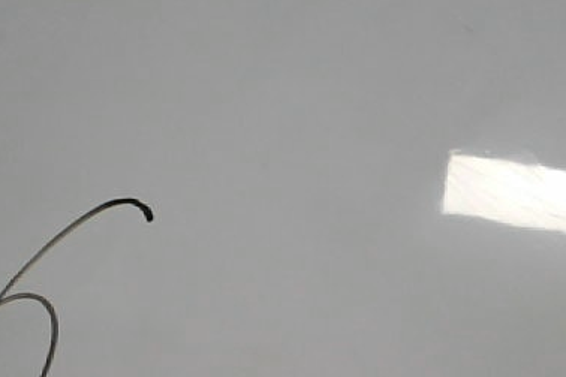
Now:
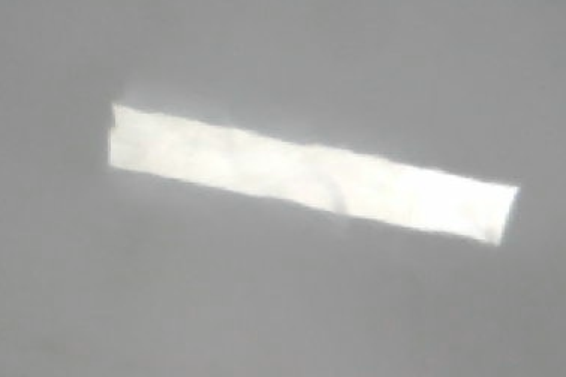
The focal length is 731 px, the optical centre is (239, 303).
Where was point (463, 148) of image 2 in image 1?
out of view
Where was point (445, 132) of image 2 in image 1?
out of view
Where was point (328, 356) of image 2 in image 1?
out of view
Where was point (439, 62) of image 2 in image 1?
out of view
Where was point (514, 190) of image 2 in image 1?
out of view
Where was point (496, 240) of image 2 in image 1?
out of view
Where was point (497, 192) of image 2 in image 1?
out of view
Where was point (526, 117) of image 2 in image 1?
out of view
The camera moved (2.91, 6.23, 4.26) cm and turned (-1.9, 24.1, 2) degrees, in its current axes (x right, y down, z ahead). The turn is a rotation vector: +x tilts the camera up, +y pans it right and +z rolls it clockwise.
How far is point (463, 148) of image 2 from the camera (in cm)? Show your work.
Match in image 1: out of view, so can't triangulate
Estimated depth ≈ 21.7 cm
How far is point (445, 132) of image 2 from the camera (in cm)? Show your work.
Match in image 1: out of view, so can't triangulate
Estimated depth ≈ 21.8 cm
